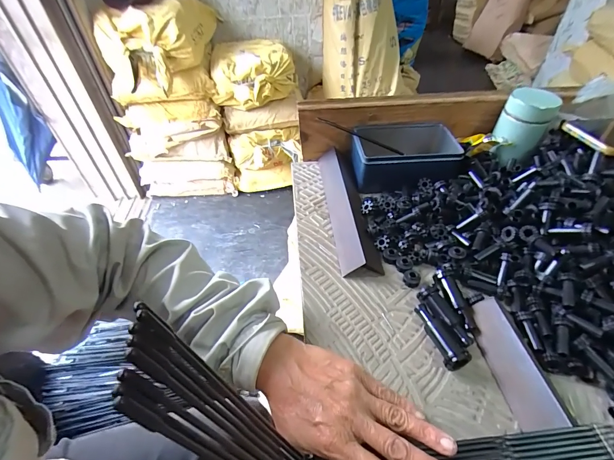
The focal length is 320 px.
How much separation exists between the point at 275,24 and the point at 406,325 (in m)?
2.02

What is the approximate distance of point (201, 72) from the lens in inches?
58.56

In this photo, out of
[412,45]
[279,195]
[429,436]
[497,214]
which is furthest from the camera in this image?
[412,45]

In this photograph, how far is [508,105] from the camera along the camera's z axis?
0.47 metres

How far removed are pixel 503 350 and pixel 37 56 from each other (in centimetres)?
184.7

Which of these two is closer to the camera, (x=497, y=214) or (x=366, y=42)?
(x=497, y=214)

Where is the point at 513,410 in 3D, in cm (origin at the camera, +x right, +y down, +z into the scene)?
(17.8, 15.6, 27.8)

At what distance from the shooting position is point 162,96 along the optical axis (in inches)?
58.39

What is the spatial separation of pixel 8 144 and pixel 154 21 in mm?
1146

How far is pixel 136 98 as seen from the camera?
1.49 meters

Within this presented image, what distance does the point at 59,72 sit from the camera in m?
1.35

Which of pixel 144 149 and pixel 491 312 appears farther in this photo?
pixel 144 149

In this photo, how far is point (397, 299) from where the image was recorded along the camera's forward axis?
355 mm

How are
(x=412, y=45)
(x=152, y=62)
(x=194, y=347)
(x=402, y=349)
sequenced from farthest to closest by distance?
(x=412, y=45)
(x=152, y=62)
(x=402, y=349)
(x=194, y=347)

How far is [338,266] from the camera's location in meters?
0.39

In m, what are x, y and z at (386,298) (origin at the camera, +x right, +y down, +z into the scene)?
(0.088, 0.076, 0.357)

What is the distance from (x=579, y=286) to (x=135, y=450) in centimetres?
56.5

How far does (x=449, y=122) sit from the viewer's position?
51.5cm

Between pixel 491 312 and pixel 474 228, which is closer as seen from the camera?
pixel 491 312

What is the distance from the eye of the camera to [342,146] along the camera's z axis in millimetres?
542

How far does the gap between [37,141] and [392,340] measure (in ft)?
6.86

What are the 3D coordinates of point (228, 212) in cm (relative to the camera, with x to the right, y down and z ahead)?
(-42.2, -9.4, 173.9)

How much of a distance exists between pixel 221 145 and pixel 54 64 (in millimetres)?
735
